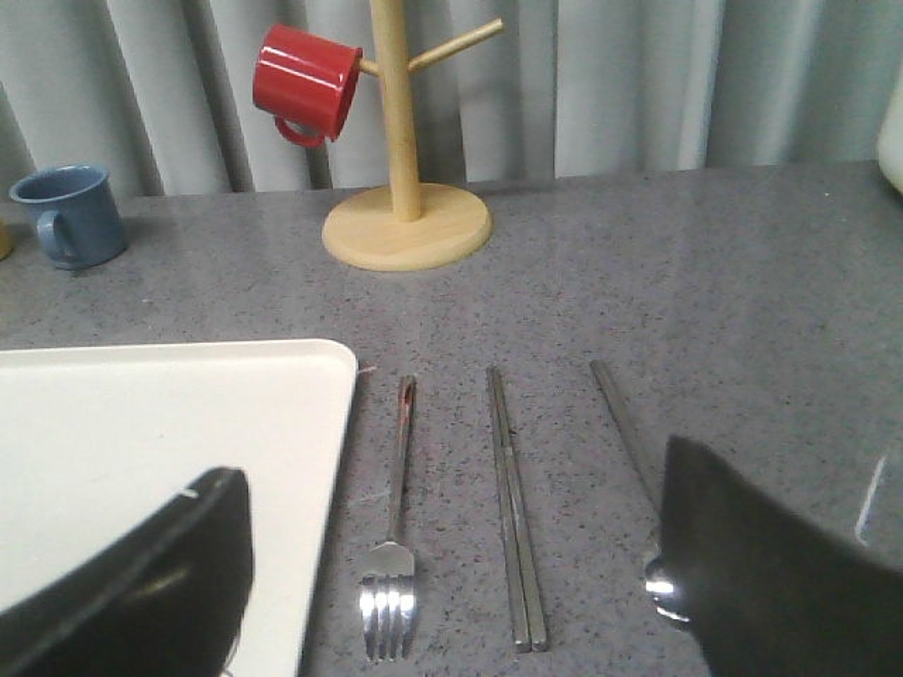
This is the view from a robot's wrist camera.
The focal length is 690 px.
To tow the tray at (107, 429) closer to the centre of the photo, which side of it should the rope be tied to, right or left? right
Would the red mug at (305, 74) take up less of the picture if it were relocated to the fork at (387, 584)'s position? no
